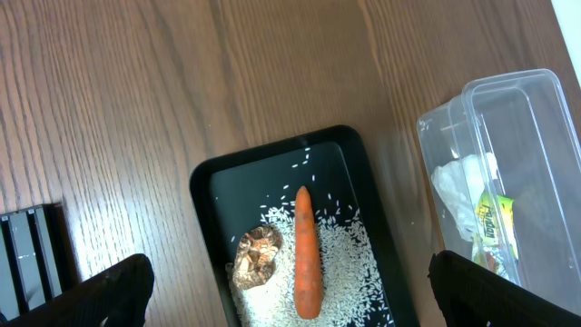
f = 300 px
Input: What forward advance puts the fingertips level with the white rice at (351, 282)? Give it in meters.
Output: That'd be 0.174 m.
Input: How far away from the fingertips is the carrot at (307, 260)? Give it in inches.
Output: The gap is 8.9 in.
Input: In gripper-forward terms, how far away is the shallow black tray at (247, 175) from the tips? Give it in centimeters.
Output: Looks like 21.7 cm.
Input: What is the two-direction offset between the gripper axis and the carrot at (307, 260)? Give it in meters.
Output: The sideways and vertical offset from the gripper's axis to the carrot at (307, 260) is 0.016 m to the right and 0.155 m down.
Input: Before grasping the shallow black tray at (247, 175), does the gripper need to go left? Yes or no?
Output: Yes
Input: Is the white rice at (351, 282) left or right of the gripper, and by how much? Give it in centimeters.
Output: Approximately 6.9 cm to the right.
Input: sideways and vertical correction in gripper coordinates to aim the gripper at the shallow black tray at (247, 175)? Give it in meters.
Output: Move the gripper 0.049 m to the left and 0.083 m down.
